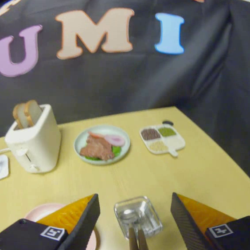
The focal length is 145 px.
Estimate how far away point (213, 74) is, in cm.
73.8
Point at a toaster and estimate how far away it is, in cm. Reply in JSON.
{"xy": [34, 141], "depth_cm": 31.7}
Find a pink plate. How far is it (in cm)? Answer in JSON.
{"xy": [45, 211], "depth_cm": 27.8}
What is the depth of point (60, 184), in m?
0.379
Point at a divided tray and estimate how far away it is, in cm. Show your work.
Pixel: (162, 139)
Edge pixels: (140, 136), (185, 143)
Size in pixels = √((185 - 140)² + (143 - 136)²) = 46 px
True size ≈ 18.7 cm
Distance from the camera = focal length × true size / size in pixels = 145 × 18.7 / 46 = 58.9 cm
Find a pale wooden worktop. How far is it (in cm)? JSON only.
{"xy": [161, 175], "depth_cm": 45.0}
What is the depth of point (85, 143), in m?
0.530
